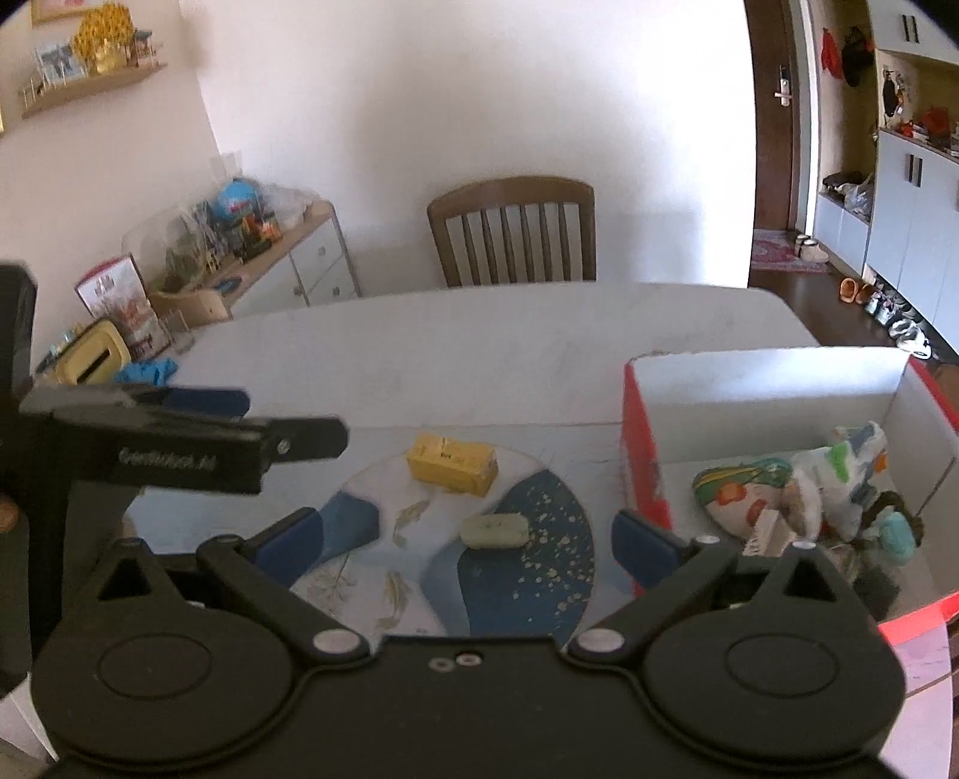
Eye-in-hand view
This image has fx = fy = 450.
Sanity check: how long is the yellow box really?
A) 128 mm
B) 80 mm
B
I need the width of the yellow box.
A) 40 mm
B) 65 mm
A
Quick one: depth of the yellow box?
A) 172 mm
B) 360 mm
B
